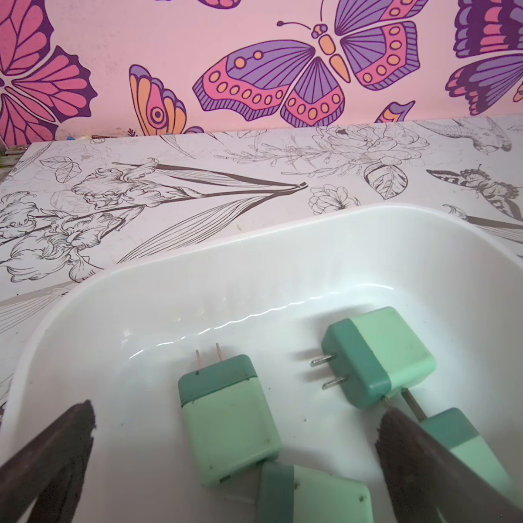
Pointing the fingers straight at the plug @ (234, 436) calls for a shift of 1 millimetre left and 44 millimetres down.
The approach depth from the fingertips to the plug @ (234, 436) is about 24 millimetres.
